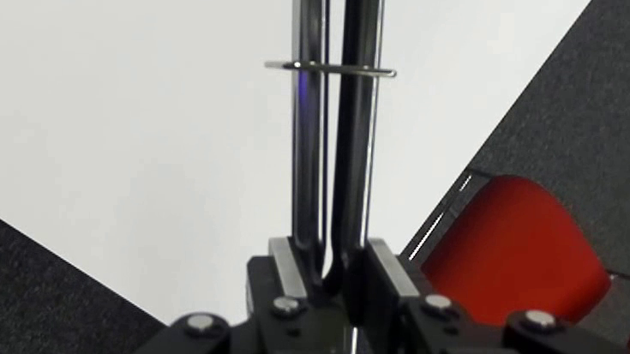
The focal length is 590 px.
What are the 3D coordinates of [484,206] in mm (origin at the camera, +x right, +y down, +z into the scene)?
(299, 55, 1120)

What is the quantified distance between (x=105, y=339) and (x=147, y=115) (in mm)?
925

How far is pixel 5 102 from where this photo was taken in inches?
14.14

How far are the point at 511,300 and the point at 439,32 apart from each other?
0.777 metres

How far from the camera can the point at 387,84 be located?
0.517m

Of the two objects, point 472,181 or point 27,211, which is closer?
point 27,211

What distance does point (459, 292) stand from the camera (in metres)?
1.102

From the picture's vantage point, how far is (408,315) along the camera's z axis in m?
0.132

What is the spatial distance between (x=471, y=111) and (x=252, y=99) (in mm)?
223

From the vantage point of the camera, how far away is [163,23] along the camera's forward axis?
15.92 inches

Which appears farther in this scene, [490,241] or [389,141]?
[490,241]

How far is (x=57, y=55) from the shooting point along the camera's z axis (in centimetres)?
37.1

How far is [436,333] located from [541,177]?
1.829 m

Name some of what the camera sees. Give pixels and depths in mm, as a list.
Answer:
- red chair [517,249]: 1151 mm

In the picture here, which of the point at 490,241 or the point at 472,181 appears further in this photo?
the point at 472,181

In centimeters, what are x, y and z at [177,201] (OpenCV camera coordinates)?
(-10.5, 1.9, 43.8)

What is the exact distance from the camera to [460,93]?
562 millimetres

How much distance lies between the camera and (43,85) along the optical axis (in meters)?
0.370
